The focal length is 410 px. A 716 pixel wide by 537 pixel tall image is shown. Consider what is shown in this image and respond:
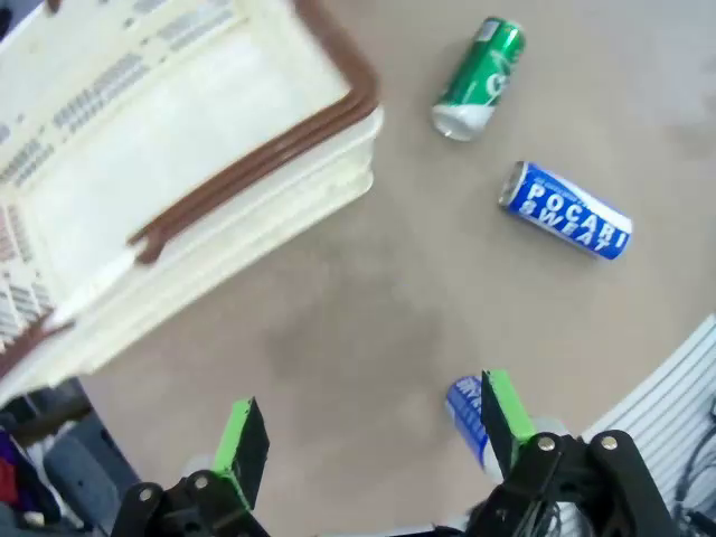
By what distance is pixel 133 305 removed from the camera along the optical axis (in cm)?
27.4

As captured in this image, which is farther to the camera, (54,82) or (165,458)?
(165,458)

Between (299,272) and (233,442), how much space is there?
28.2cm

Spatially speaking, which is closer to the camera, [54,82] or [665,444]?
[54,82]

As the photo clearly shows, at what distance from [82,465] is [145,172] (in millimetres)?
994

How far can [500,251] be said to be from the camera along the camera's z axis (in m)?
0.39

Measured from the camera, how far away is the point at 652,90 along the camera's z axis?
15.15 inches

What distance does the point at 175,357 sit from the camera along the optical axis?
1.271 feet

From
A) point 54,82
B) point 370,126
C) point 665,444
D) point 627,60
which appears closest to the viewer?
point 370,126

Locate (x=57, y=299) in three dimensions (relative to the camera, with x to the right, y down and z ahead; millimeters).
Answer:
(-345, 27, 374)

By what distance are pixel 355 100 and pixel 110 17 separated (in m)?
0.27

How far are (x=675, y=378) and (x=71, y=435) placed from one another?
1.43 m

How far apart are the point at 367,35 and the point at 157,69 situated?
0.23m

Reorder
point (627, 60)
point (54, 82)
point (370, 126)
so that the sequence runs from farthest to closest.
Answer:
point (627, 60)
point (54, 82)
point (370, 126)

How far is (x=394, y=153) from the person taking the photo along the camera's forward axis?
387mm

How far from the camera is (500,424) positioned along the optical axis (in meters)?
0.12

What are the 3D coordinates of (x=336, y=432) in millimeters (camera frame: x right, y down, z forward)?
(-24, 157, 387)

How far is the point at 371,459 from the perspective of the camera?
15.24 inches

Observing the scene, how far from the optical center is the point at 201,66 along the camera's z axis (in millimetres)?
383

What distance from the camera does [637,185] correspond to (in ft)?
1.27

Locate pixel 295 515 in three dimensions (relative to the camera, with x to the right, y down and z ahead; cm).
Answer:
(-7.0, 26.1, 38.7)

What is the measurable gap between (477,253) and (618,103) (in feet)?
0.87

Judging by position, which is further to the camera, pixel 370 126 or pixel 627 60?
pixel 627 60
